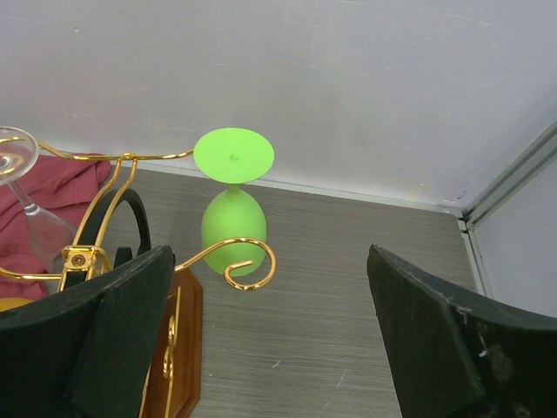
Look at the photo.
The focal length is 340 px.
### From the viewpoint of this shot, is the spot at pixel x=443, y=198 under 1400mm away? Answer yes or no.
Yes.

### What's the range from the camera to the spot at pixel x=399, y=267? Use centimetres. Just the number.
11.5

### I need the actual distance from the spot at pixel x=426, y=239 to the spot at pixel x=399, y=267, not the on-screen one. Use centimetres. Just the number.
55.6

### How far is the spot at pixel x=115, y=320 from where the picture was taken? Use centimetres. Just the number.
9.6

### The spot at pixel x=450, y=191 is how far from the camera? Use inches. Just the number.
25.7

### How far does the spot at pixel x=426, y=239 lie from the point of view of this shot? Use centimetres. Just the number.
61.9

